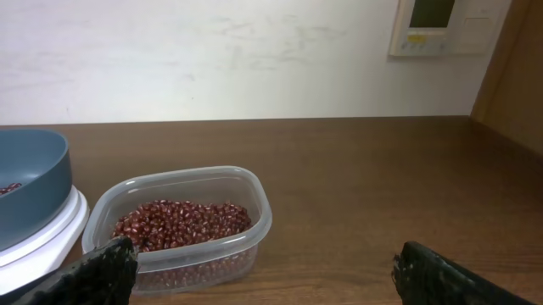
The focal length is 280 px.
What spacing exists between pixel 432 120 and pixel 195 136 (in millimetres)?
536

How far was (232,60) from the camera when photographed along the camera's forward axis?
1.843ft

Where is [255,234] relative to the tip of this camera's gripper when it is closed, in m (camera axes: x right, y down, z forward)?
(-0.011, 0.036, 0.140)

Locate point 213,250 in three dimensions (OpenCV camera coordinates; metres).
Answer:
(-0.044, 0.079, 0.219)

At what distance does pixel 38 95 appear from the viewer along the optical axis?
55.8 cm

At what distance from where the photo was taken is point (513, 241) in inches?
12.72

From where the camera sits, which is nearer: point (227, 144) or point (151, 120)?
point (227, 144)

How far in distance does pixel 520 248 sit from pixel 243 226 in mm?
317

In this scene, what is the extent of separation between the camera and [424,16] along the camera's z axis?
0.546 m

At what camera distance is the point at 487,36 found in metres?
0.579

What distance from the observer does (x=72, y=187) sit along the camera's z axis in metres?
0.333

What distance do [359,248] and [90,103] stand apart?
587mm

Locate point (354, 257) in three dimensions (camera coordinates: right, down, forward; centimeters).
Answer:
(9.3, 11.6, 29.9)

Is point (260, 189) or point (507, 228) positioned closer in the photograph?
point (260, 189)

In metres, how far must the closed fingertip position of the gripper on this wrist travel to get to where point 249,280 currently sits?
0.203

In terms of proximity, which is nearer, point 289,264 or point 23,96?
point 289,264

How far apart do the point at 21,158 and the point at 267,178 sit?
317 mm

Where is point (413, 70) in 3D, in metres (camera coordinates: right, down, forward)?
(0.321, -0.180, 0.608)

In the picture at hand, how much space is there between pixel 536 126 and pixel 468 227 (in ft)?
1.166

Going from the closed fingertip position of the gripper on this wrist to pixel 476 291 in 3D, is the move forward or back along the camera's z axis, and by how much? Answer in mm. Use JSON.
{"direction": "back", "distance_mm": 33}

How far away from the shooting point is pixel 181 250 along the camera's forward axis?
0.216m

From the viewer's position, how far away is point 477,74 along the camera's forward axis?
0.628 m

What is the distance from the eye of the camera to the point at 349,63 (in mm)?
587

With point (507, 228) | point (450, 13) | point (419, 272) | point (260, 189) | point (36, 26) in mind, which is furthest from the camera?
point (450, 13)

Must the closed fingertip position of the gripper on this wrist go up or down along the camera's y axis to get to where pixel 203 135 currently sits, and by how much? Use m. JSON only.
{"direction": "up", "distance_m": 0.067}

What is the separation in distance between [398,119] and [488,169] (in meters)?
0.219

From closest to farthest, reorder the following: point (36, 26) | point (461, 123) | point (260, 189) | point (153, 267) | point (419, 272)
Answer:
point (419, 272) → point (153, 267) → point (260, 189) → point (36, 26) → point (461, 123)
